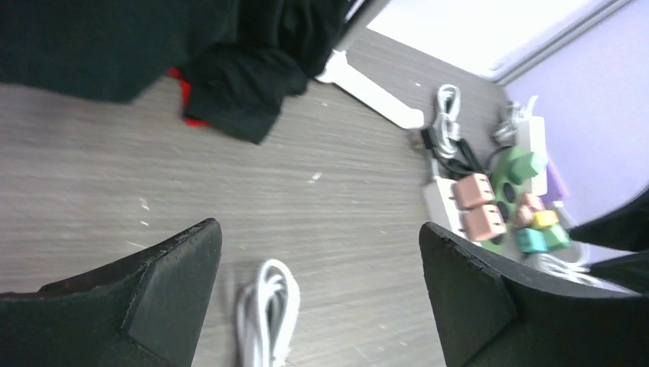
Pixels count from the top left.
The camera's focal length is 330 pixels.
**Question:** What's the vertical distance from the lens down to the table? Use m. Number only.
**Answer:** 0.301

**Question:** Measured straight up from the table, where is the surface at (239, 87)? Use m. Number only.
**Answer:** 0.027

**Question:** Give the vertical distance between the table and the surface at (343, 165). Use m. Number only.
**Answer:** 0.000

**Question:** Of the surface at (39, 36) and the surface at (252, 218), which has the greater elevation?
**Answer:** surface at (39, 36)

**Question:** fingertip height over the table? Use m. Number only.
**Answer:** 0.181

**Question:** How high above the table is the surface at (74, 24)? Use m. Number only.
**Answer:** 0.174

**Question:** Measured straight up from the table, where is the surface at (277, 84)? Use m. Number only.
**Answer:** 0.040

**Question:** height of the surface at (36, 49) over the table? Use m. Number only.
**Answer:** 0.165

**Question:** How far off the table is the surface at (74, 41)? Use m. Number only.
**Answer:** 0.165

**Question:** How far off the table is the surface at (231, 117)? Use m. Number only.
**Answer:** 0.023

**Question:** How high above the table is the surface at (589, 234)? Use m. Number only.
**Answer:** 0.142

